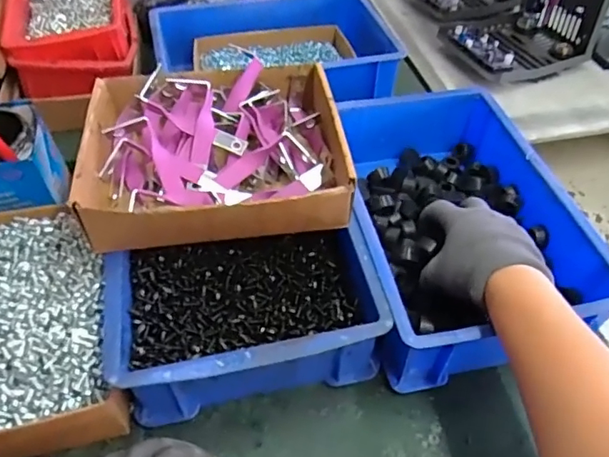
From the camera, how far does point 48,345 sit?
1.346 feet

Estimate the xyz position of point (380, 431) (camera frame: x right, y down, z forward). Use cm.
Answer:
(6.0, 16.0, 41.3)

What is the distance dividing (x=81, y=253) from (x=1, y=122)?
6.65 inches

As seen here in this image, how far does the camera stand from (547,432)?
29.7cm

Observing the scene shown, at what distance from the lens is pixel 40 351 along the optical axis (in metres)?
0.407

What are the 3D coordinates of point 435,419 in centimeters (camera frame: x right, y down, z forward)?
(10.7, 15.5, 42.3)

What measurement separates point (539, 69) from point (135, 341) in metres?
0.663

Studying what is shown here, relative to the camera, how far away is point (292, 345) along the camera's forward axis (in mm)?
378

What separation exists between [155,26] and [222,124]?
0.263 meters

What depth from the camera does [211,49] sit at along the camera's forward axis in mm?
731

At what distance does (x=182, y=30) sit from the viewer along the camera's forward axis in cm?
72.6

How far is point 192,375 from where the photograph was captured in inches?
14.36

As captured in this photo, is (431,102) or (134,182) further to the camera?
(431,102)

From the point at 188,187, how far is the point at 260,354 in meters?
0.164

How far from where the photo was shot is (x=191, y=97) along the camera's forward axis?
0.519 meters

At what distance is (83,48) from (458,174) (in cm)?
46.0

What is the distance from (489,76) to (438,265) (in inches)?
16.88

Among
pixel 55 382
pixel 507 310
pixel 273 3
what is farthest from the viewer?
pixel 273 3

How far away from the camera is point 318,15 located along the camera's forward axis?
0.767 m

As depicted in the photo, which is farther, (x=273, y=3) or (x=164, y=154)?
(x=273, y=3)

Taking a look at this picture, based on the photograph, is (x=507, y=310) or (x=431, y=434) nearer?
(x=507, y=310)

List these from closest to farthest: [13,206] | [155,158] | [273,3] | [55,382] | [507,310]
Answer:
[507,310], [55,382], [155,158], [13,206], [273,3]

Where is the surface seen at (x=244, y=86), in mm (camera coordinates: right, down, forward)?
(-58, -137, 515)
